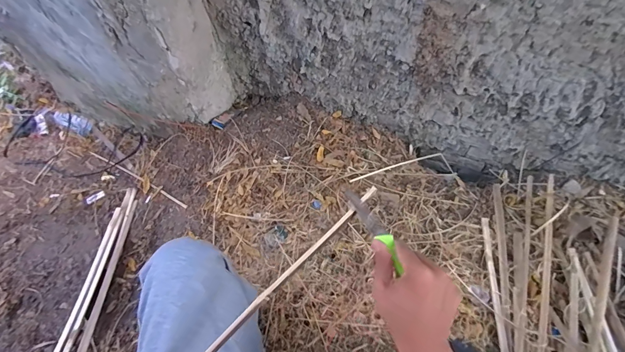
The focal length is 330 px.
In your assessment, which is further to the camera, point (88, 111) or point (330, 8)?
point (88, 111)

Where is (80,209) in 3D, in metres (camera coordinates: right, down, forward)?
(-0.766, 0.110, 1.092)

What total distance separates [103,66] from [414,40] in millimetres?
905

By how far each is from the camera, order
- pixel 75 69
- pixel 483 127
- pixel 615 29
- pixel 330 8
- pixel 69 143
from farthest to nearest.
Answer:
pixel 69 143 → pixel 75 69 → pixel 483 127 → pixel 330 8 → pixel 615 29

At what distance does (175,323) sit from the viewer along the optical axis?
42.7 cm

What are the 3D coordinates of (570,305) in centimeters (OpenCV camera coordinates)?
(60.2, 30.1, 77.2)

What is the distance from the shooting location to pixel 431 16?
77.5cm

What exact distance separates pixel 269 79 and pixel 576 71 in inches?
33.11

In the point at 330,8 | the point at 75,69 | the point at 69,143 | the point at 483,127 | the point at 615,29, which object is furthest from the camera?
the point at 69,143

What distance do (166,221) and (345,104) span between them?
67.6cm

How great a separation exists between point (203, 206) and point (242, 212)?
12.3 centimetres

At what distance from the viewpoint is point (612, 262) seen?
2.611 ft

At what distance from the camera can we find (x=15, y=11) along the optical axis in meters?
0.955

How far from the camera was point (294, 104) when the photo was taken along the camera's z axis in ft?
3.707

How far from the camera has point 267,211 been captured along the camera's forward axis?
1.000 metres

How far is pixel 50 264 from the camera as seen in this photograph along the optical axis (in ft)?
3.281

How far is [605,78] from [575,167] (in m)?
0.289

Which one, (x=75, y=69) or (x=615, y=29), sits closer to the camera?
(x=615, y=29)

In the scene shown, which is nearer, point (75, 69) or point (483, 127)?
point (483, 127)

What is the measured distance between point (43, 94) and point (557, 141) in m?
1.807

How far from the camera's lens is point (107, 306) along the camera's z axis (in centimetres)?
91.0

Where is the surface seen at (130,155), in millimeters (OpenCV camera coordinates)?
(-647, -74, 1177)

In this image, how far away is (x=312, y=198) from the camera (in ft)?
3.282
